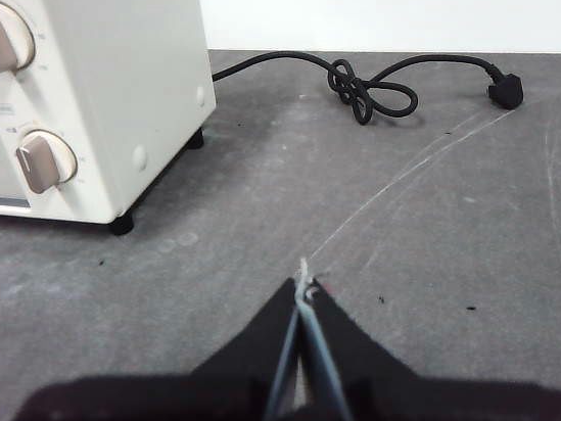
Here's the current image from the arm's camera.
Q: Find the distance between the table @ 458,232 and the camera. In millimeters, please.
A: 330 mm
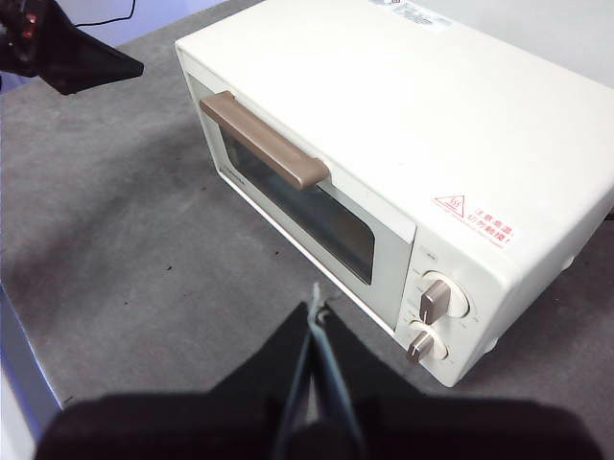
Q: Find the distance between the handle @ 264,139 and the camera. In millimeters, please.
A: 337 mm
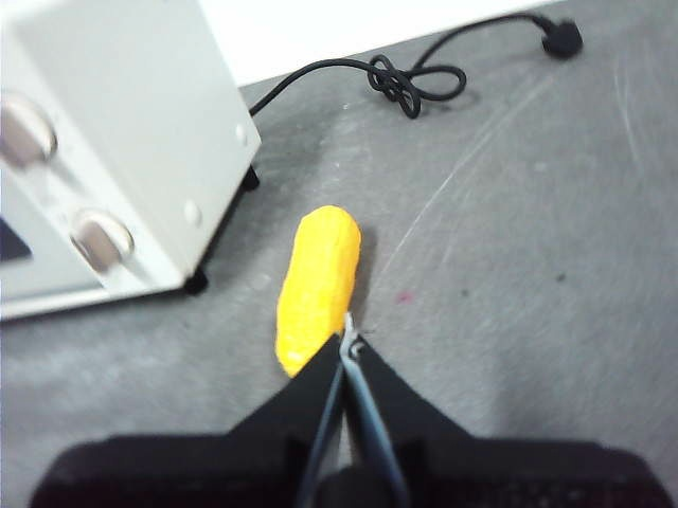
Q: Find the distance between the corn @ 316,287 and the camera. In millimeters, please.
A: 273 mm
